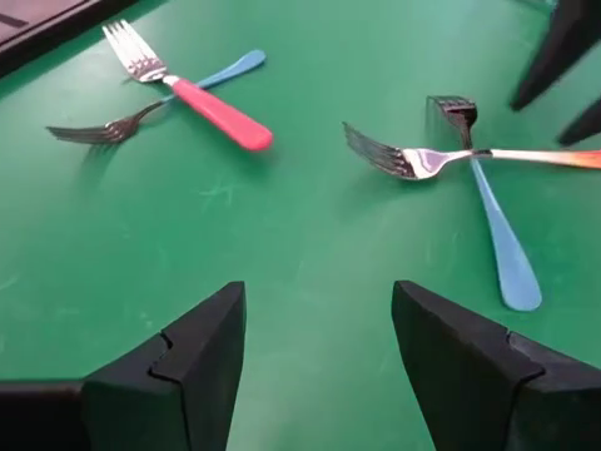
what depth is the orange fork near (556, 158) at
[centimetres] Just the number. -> 25.9
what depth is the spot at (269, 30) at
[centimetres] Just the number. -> 36.7
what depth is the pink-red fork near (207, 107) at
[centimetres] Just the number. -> 26.9
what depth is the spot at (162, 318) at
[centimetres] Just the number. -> 19.1
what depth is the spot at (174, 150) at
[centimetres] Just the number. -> 26.6
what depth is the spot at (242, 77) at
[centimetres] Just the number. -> 32.0
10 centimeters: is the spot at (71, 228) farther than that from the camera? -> Yes.
